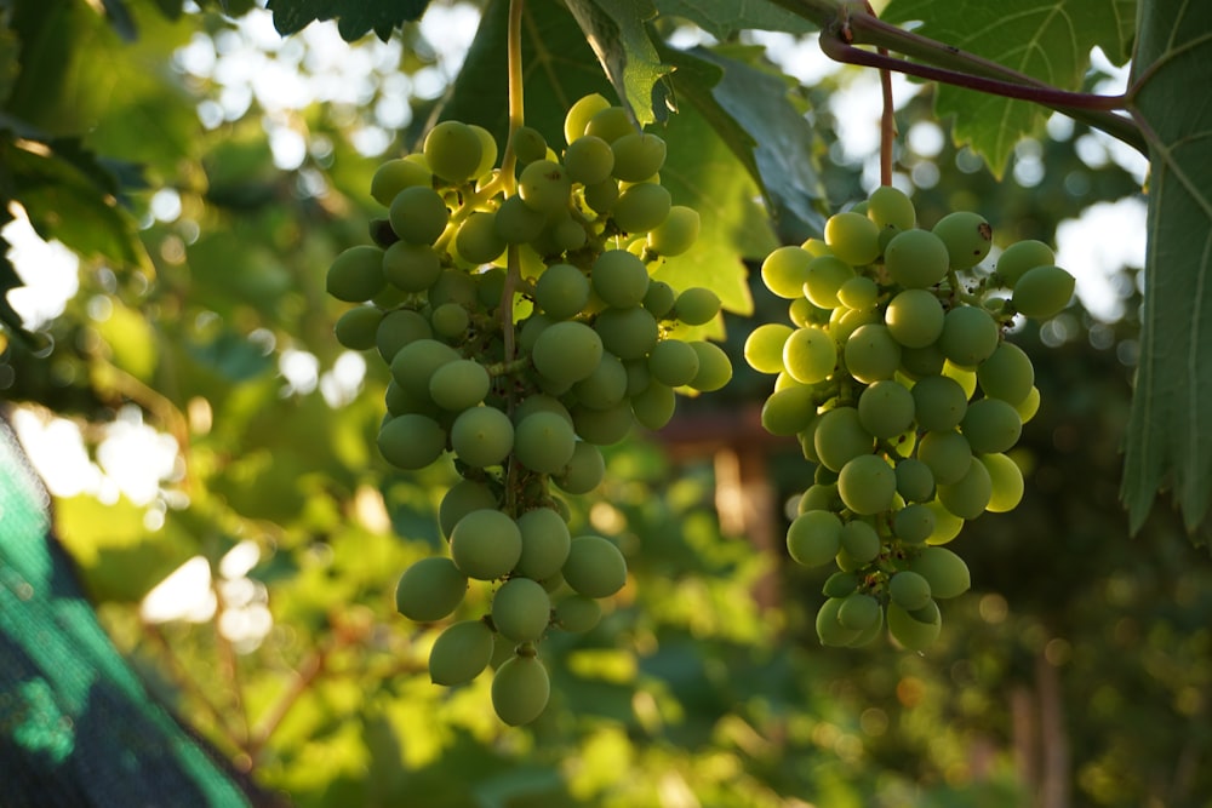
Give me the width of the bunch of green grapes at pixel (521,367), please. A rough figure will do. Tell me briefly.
Somewhere near 4 inches.
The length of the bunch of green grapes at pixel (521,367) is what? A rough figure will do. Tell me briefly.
Around 6 inches, longest side.
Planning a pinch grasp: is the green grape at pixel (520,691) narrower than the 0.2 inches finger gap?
no
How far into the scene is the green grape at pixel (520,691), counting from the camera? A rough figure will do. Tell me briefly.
Close to 18 inches.
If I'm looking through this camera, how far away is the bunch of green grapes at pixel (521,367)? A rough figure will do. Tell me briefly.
About 18 inches from the camera.
